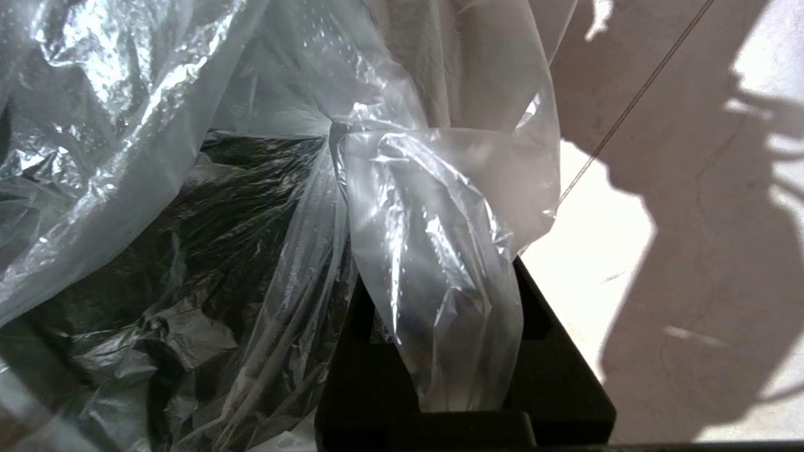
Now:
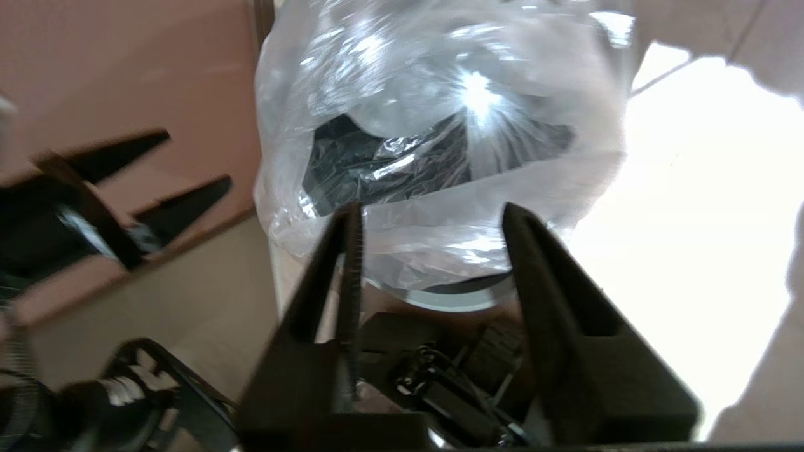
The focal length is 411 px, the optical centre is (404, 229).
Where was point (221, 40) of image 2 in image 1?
out of view
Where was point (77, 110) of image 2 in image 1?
out of view
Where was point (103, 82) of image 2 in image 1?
out of view
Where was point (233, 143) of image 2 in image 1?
out of view
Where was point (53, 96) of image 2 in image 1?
out of view
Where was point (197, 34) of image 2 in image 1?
out of view
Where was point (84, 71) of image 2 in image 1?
out of view
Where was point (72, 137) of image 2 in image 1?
out of view
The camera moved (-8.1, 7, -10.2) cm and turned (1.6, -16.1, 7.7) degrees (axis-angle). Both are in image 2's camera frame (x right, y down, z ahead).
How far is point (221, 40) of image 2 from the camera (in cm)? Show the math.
In image 1: out of view, so can't triangulate
Estimated depth ≈ 60.4 cm
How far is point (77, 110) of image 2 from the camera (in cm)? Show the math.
In image 1: out of view, so can't triangulate
Estimated depth ≈ 50.7 cm
